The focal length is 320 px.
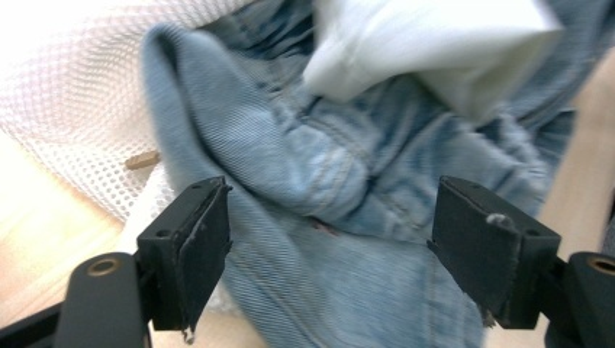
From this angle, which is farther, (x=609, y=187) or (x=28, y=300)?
(x=609, y=187)

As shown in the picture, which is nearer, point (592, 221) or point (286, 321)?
point (286, 321)

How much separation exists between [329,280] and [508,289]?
9.4cm

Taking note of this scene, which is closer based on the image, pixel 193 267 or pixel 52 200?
pixel 193 267

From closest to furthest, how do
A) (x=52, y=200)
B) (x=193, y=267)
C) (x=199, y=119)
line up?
1. (x=193, y=267)
2. (x=199, y=119)
3. (x=52, y=200)

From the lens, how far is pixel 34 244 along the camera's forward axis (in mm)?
160

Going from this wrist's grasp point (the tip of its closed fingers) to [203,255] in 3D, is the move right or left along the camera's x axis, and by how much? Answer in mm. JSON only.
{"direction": "left", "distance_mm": 35}

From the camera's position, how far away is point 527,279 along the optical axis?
0.207 feet

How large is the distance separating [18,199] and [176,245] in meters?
0.168

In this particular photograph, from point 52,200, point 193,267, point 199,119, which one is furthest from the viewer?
point 52,200

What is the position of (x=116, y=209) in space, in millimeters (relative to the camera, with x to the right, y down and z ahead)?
(-102, 19, 167)

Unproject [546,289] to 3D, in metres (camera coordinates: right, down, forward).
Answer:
(0.047, 0.023, 0.061)

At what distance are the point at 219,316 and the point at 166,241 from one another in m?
0.107

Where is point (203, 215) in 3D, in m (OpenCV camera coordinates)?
(-0.025, 0.010, 0.077)

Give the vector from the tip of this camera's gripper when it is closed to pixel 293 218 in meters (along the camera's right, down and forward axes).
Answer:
(-0.017, 0.019, 0.042)

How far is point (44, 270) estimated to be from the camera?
0.155 m

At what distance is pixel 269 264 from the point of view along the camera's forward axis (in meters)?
0.130

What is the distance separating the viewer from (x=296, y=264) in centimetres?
13.4

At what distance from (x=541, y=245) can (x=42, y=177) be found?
228mm

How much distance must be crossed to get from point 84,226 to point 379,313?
158mm

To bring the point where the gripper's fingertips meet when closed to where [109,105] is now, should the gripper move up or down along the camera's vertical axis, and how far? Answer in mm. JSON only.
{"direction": "up", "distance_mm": 39}

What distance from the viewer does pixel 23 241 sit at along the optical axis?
6.32 inches

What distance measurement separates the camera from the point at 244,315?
5.06 inches

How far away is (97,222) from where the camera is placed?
0.169 m

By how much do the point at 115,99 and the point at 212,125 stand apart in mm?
76

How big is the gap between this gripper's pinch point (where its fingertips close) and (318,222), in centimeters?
5.2

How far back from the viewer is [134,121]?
0.168 metres
